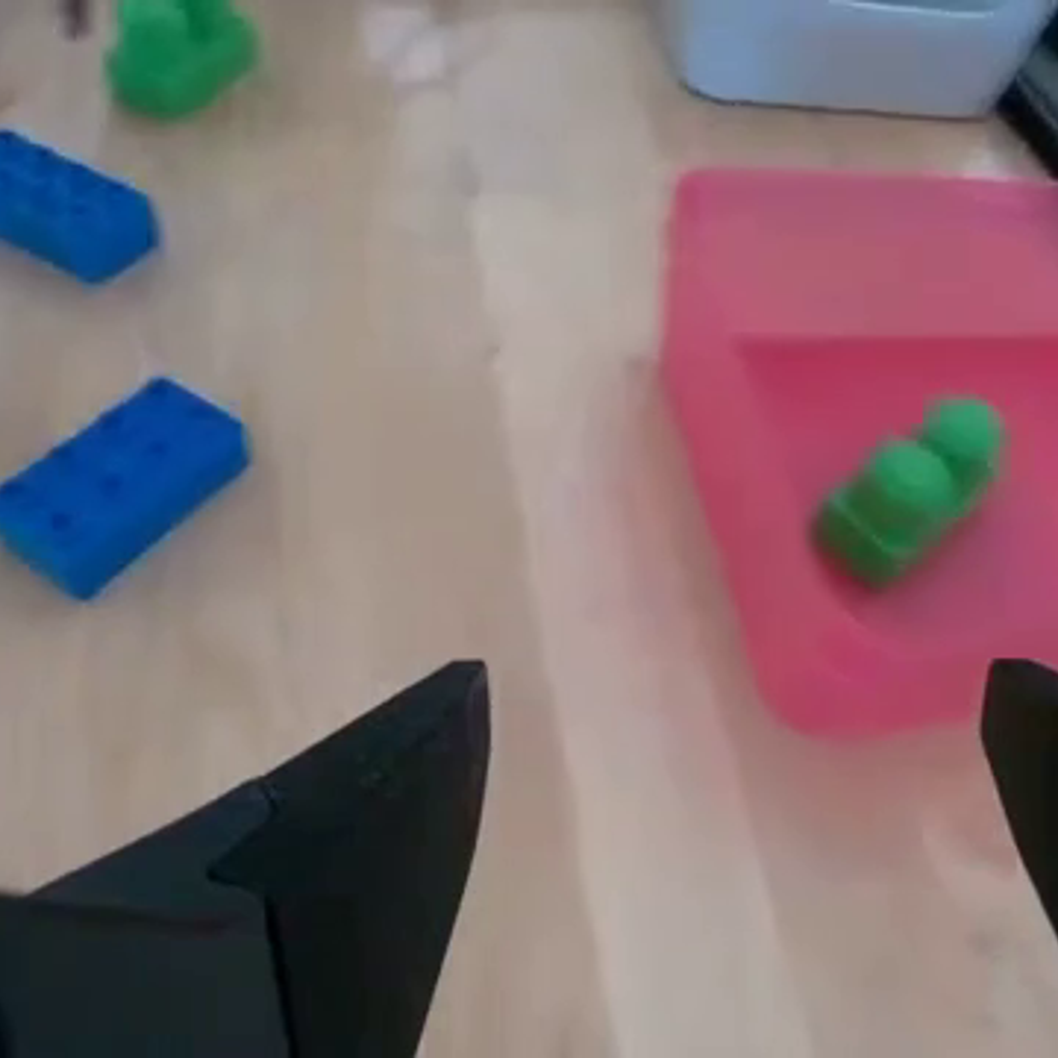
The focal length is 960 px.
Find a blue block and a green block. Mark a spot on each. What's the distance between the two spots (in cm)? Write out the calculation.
Blue block: at (83, 512), depth ≈ 24.1 cm
Green block: at (180, 57), depth ≈ 36.6 cm
Difference in the image plane ≈ 18.3 cm
Depth difference = 36.6 - 24.1 = 12.5 cm
Distance = √(difference in the image plane² + depth difference²) = √(18.3² + 12.5²) = 22.2 cm
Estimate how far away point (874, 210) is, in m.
0.326
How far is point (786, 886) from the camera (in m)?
0.235
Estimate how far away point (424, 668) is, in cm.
25.4
